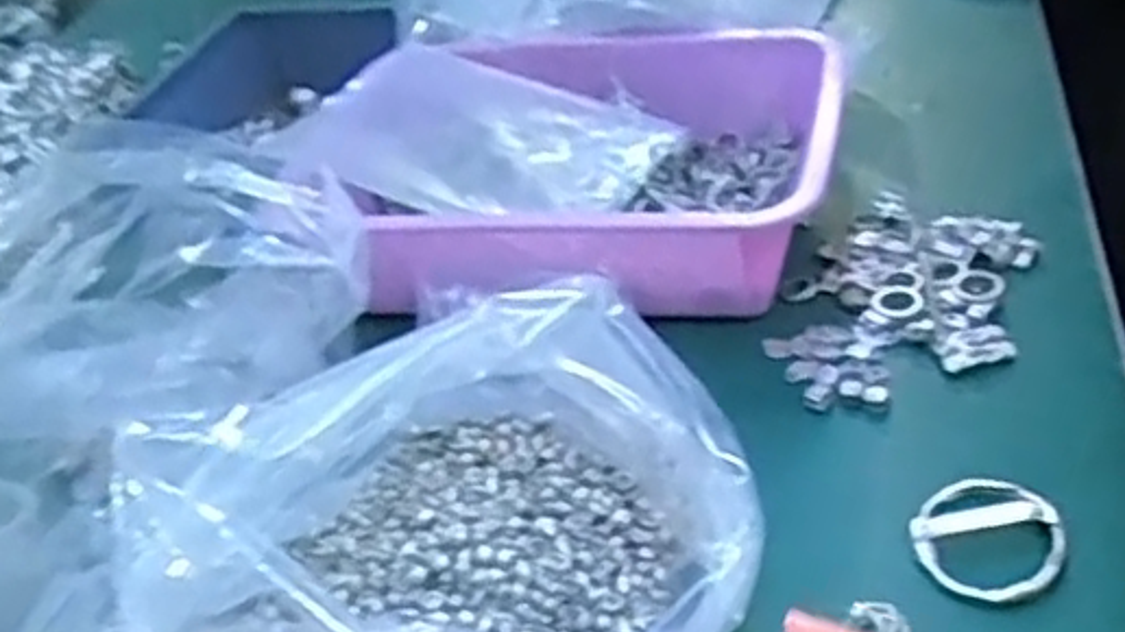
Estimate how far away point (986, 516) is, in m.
0.504
